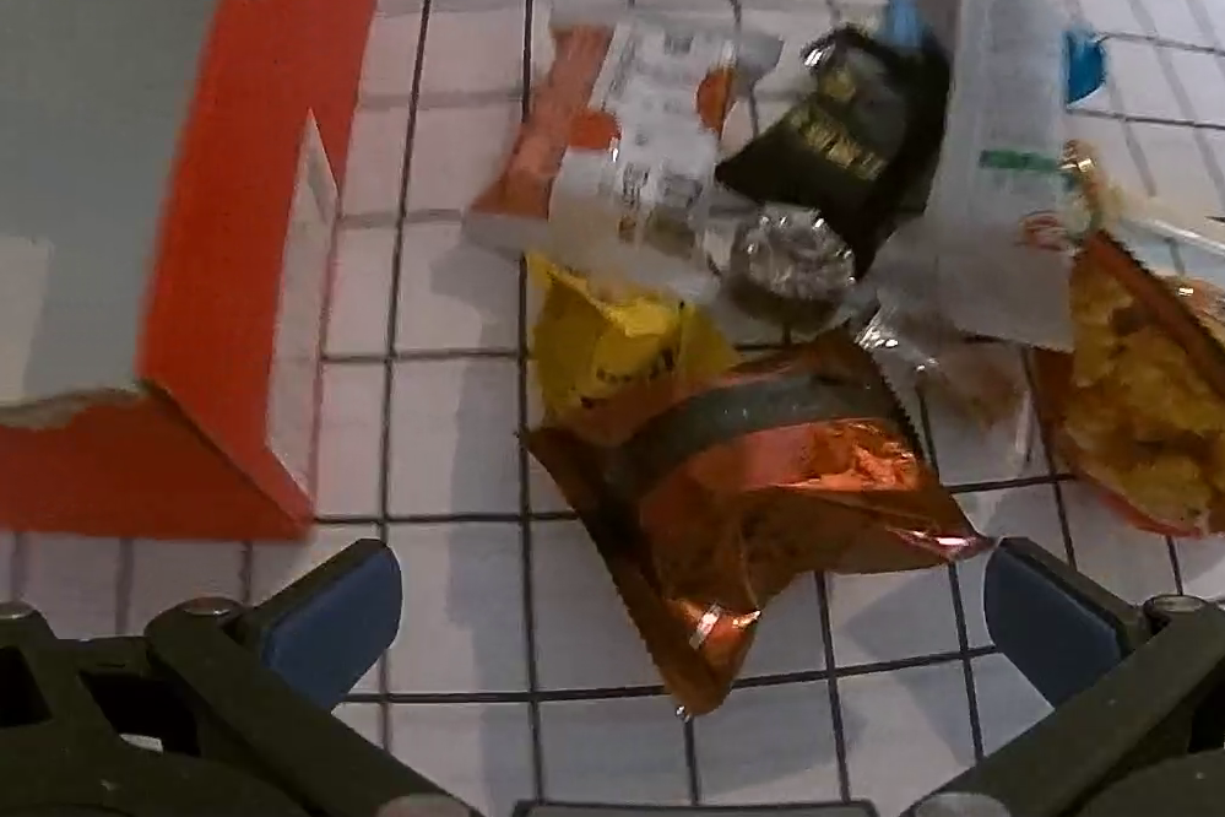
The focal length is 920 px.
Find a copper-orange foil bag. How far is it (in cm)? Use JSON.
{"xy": [767, 493], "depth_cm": 18.5}
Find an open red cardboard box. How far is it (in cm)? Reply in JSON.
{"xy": [264, 101], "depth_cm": 18.7}
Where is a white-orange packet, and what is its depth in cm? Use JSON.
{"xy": [619, 138], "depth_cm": 25.7}
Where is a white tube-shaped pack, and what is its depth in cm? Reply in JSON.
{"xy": [999, 101], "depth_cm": 23.8}
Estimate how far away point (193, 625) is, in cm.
8.4
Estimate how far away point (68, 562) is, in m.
0.205
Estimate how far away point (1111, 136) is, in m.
0.320
